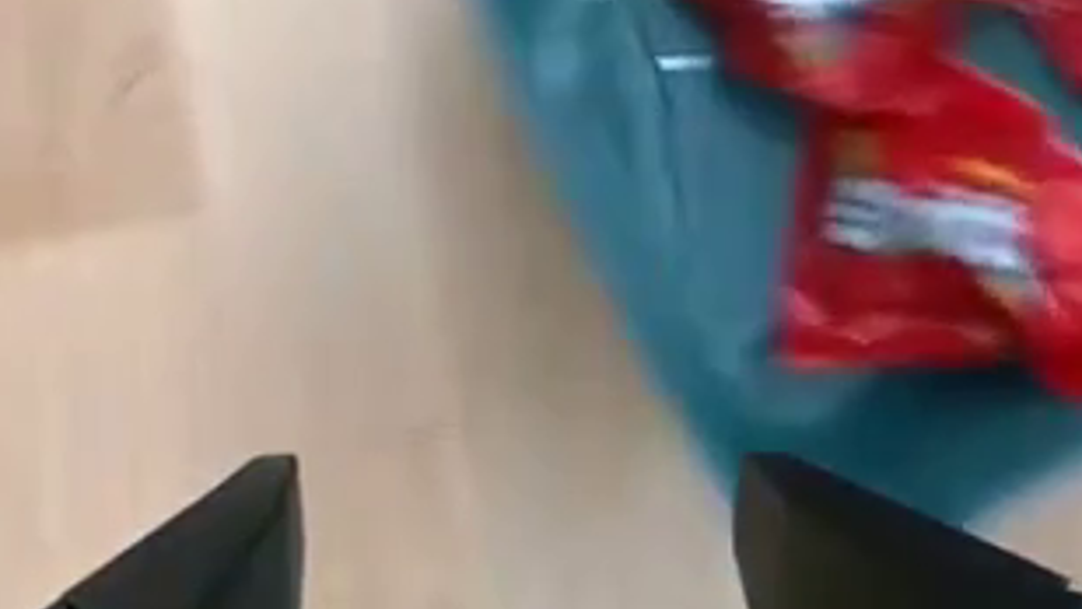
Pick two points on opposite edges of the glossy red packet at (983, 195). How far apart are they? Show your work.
Real span ≈ 5.4 cm
Edge pixels: (966, 365), (995, 83)
Span in the image = √((995 - 966)² + (365 - 83)²) = 283 px
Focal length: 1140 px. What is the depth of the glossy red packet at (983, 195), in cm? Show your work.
Depth = focal length × real span / span in the image = 1140 × 5.4 / 283 = 21.8 cm
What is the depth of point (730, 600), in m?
0.240
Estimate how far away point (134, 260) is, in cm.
23.3
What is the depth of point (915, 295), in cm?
21.5
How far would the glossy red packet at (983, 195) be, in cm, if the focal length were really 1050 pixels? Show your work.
Depth = focal length × real span / span in the image = 1050 × 5.4 / 283 = 20.0 cm
